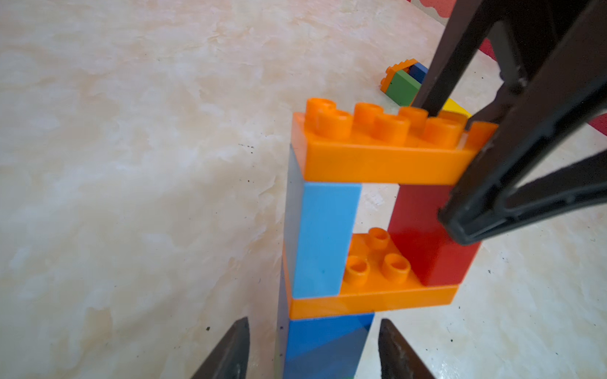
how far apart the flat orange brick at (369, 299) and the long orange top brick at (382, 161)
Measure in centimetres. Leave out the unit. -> 4.1
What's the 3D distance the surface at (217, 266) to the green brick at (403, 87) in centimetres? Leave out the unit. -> 30.3
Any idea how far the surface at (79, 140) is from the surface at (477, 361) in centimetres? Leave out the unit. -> 34.5
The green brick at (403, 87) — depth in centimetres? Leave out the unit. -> 32.4
